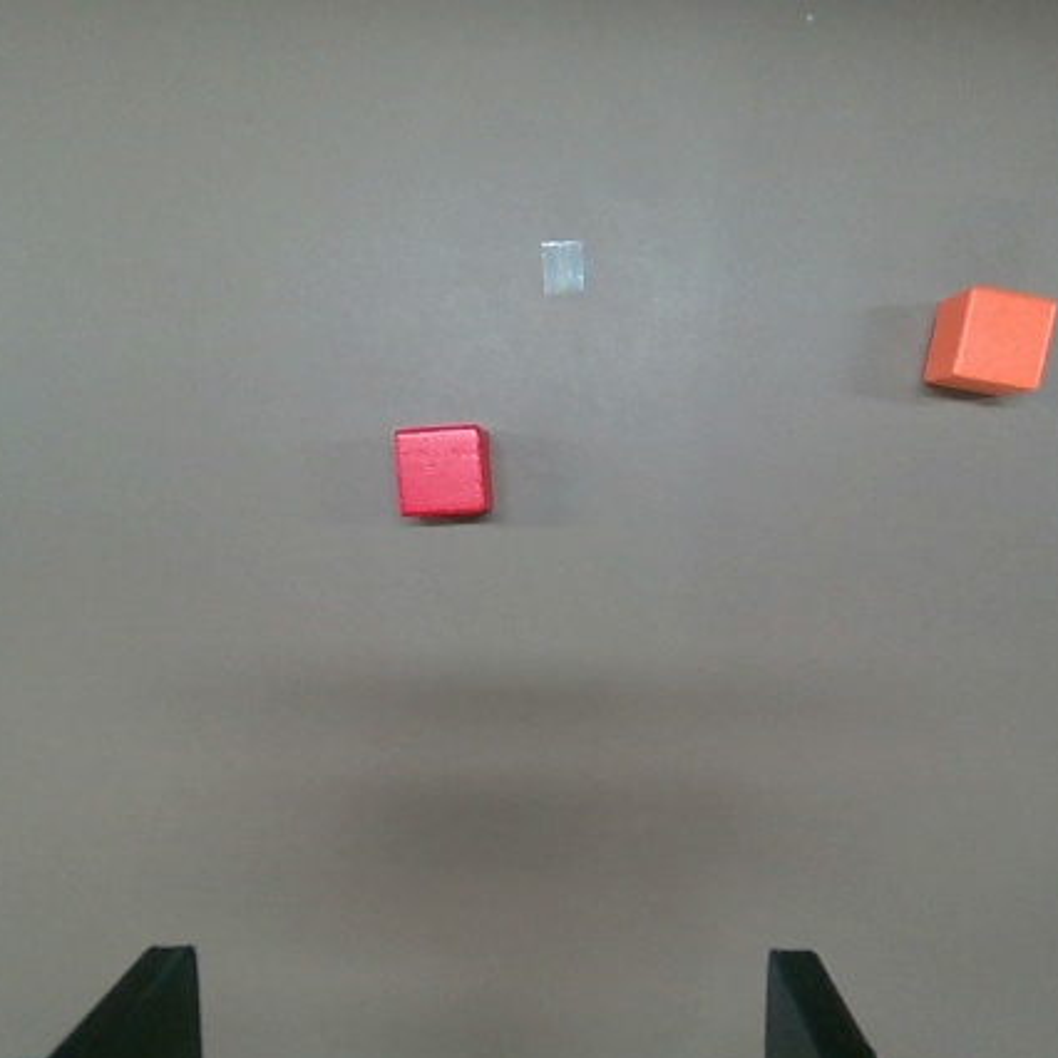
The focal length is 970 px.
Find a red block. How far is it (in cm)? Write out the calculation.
Pixel: (443, 460)
Endpoints: (399, 474), (491, 469)
Apparent size = sqrt((491 - 399)^2 + (474 - 469)^2) = 92 px
Actual size ≈ 5.1 cm
Depth = focal length * actual size / apparent size = 970 * 5.1 / 92 = 53.8 cm
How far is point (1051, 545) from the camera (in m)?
0.584
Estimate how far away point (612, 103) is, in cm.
54.9
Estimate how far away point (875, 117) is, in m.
0.547
